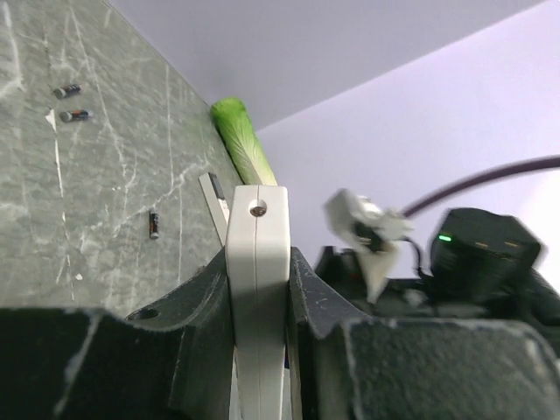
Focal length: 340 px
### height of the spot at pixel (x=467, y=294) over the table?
11.6 inches

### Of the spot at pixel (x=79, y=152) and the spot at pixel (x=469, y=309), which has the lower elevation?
the spot at pixel (x=79, y=152)

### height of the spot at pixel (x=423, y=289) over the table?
10.5 inches

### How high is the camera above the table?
9.6 inches

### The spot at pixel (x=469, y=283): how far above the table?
11.7 inches

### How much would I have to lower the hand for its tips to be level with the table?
7.9 inches

